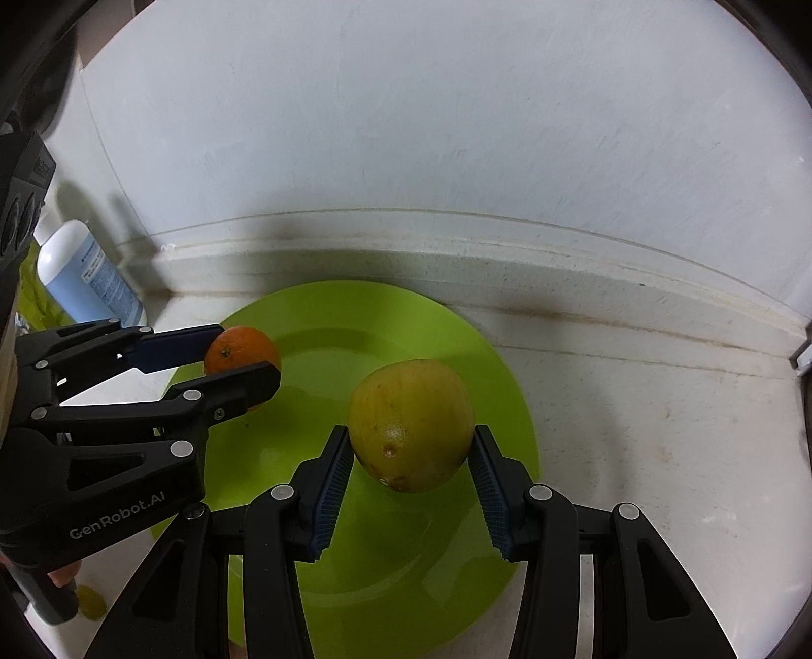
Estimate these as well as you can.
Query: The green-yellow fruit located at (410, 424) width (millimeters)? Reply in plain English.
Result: The breadth of the green-yellow fruit located at (410, 424) is about 42 millimeters.
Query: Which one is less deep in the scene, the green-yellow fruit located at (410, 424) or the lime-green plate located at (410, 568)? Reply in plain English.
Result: Out of the green-yellow fruit located at (410, 424) and the lime-green plate located at (410, 568), closest to the camera is the green-yellow fruit.
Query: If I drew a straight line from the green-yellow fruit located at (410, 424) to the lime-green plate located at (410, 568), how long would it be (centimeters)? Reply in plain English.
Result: The direct distance between the green-yellow fruit located at (410, 424) and the lime-green plate located at (410, 568) works out to 7.9 centimeters.
